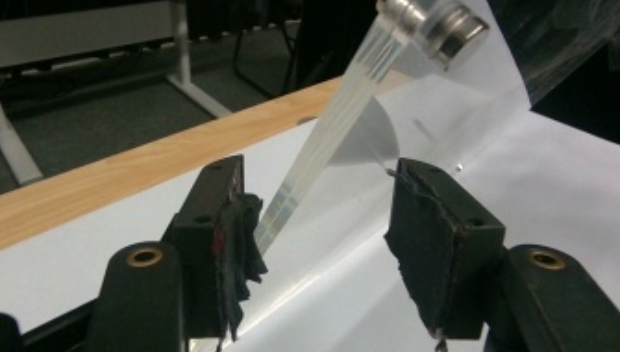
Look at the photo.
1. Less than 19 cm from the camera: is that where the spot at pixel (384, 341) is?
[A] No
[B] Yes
[A] No
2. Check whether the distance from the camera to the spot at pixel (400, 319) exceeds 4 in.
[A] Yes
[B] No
[A] Yes
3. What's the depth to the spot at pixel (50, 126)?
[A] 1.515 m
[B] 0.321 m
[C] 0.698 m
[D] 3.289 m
[A] 1.515 m
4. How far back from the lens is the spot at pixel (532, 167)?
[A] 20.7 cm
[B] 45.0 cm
[B] 45.0 cm
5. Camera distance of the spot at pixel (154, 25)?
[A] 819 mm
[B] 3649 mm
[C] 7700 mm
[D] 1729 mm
[D] 1729 mm
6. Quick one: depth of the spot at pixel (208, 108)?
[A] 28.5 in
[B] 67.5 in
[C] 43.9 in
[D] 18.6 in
[B] 67.5 in
